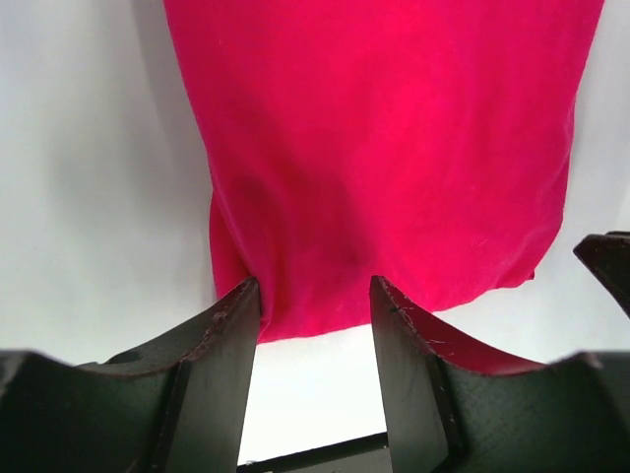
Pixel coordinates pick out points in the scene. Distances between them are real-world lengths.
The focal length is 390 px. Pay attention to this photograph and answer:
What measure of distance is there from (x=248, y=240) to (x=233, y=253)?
1.0cm

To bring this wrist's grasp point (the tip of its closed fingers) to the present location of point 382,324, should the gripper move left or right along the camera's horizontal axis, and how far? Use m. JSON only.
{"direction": "right", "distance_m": 0.022}

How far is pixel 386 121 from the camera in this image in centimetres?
14.7

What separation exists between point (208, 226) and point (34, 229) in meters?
0.060

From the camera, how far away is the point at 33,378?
0.119 ft

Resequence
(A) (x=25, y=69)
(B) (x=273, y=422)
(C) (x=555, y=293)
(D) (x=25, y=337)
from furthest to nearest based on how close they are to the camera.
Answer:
1. (C) (x=555, y=293)
2. (B) (x=273, y=422)
3. (D) (x=25, y=337)
4. (A) (x=25, y=69)

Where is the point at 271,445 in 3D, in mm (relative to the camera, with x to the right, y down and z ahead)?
(-25, 109, 203)

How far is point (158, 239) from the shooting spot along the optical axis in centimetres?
15.2

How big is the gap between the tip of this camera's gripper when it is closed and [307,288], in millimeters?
8

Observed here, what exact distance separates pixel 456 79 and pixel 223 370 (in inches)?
5.32

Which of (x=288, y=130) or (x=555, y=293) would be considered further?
(x=555, y=293)

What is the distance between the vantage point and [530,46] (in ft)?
0.511

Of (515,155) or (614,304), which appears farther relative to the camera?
(614,304)

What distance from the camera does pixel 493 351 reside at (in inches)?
3.15

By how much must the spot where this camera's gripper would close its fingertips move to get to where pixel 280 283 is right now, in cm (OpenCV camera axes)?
(-1.3, -0.1, 0.2)

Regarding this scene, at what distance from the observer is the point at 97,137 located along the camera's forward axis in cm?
13.5

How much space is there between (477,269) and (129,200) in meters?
0.157

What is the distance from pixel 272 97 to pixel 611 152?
0.226 m

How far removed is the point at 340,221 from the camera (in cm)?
15.3

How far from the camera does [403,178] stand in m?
0.156

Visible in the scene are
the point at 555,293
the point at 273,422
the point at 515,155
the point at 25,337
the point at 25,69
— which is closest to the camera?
the point at 25,69

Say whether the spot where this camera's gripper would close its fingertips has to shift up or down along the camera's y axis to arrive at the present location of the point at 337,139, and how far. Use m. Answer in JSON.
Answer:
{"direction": "up", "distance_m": 0.055}

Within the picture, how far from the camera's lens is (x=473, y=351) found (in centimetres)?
7.8

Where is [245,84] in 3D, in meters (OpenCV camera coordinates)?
(-0.024, -0.051, 0.126)

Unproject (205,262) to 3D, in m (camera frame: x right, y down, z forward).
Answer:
(-0.048, 0.010, 0.162)

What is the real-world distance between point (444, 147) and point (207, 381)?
0.419ft

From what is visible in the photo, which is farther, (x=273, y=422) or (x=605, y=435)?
(x=273, y=422)
